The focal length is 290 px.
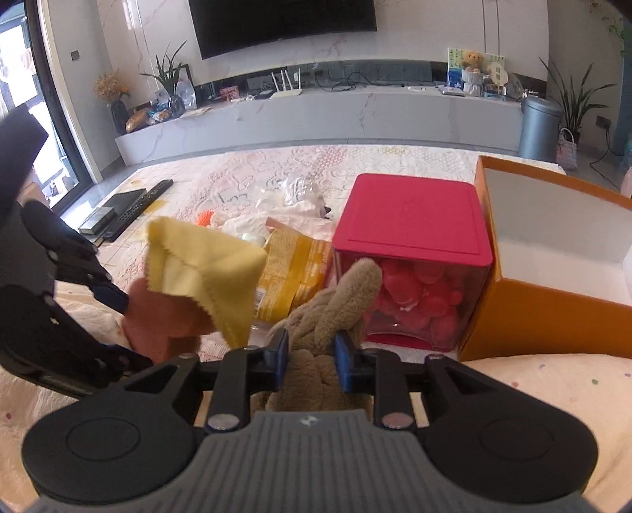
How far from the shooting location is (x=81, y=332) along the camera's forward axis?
0.120 m

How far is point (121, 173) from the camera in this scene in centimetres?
212.5

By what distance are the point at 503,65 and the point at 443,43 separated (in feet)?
1.346

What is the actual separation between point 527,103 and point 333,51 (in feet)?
3.971

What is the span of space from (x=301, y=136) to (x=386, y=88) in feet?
2.029

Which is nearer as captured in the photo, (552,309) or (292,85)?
(552,309)

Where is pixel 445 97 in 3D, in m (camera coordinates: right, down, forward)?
(0.744, -0.955, 1.355)

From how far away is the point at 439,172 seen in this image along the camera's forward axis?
496 millimetres

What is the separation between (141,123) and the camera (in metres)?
1.918

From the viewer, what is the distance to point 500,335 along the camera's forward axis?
19.4 centimetres

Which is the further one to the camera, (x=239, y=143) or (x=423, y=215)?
(x=239, y=143)

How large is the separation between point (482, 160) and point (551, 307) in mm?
206

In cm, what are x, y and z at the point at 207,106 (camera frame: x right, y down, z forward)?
(-77.1, -116.1, 183.4)

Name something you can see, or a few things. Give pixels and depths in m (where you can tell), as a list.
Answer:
- sponge (158, 316): 0.179 m
- open orange box (553, 292): 0.148 m
- cloth (197, 268)
- beige plush toy (316, 367)
- yellow snack packet (292, 276): 0.296 m
- pink lidded box (415, 220): 0.217 m

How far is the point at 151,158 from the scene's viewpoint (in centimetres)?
210.4

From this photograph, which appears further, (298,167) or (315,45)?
(315,45)

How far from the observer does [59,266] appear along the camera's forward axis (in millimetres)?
133

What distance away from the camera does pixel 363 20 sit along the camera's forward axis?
1250 millimetres
